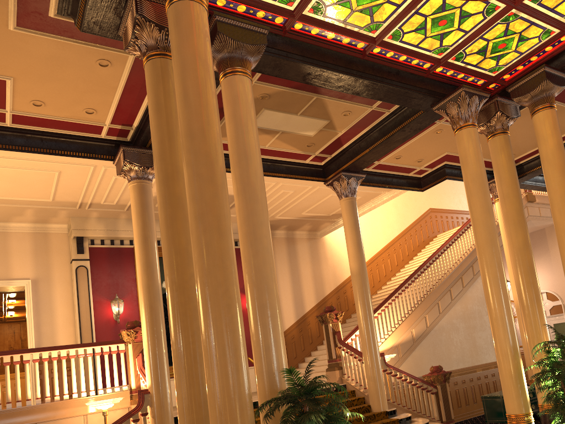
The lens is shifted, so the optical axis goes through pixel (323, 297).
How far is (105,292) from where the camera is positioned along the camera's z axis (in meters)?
11.8

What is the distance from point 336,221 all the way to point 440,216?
246 inches

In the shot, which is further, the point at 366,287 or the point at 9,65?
the point at 366,287

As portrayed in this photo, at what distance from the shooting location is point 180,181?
4670mm

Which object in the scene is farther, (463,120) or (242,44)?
(463,120)

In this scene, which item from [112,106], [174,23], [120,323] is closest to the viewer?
[174,23]

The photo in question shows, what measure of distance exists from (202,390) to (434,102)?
232 inches

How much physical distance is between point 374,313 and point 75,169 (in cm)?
706

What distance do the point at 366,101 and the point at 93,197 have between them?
20.6 feet

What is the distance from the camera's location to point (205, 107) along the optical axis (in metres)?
4.03

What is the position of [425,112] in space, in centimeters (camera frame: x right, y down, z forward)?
(171, -308, 799)

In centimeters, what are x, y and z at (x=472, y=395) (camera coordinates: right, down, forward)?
(415, 266, 1300)

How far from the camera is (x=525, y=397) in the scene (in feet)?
22.8

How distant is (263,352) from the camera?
488 cm

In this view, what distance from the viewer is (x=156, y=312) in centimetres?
747

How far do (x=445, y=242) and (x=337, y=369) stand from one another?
529cm

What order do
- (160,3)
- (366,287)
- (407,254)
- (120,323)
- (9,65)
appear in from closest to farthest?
(160,3)
(9,65)
(366,287)
(120,323)
(407,254)

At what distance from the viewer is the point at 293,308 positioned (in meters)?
14.9

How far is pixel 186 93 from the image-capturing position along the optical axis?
13.2ft

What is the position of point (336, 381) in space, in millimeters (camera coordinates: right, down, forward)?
(389, 1846, 10520)

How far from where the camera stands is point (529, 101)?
24.3 feet

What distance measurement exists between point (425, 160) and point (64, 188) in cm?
769

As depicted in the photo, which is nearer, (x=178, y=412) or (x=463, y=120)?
(x=178, y=412)
